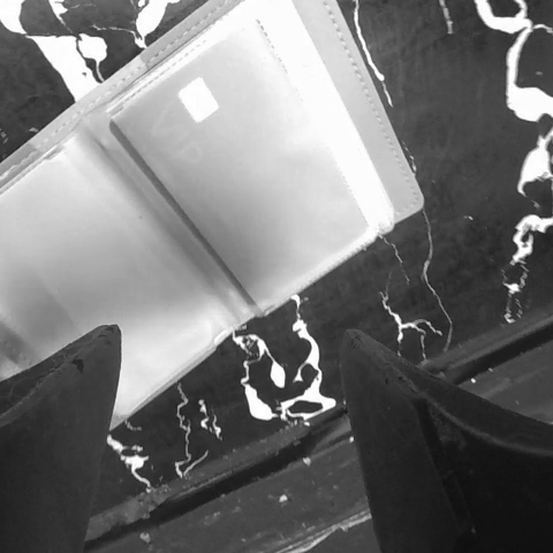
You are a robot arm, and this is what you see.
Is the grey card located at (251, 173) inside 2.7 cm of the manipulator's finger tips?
No

